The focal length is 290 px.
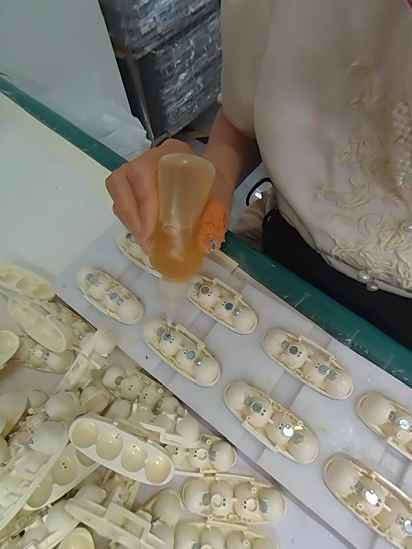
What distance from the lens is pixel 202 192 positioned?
0.181 m

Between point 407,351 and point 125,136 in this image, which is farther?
point 125,136

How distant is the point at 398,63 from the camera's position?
0.173 meters

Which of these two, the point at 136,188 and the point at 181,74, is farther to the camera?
the point at 181,74

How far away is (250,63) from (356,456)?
0.289 meters

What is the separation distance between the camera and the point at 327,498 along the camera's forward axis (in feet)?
0.557

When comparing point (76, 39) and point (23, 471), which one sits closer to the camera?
point (23, 471)

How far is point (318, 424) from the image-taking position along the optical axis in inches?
7.40

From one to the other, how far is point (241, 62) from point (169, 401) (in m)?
0.267

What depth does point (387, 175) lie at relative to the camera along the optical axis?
222 millimetres

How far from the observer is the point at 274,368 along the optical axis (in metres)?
0.204

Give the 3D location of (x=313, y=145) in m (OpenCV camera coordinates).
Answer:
(0.083, -0.100, 0.237)

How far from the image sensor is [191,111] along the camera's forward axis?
1.297m

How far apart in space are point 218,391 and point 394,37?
23.3 cm

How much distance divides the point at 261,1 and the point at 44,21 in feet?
2.656

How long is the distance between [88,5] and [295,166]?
39.01 inches

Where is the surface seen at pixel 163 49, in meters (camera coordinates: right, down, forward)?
(-0.147, -0.763, 1.041)

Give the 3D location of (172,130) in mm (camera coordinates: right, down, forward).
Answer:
(-144, -610, 1293)

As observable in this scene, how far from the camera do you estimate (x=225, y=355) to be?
0.209 meters

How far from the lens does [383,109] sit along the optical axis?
0.638ft

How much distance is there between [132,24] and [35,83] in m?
0.355

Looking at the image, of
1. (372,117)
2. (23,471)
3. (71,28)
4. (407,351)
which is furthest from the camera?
(71,28)

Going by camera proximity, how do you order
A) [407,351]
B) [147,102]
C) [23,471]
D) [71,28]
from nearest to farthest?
[23,471], [407,351], [71,28], [147,102]
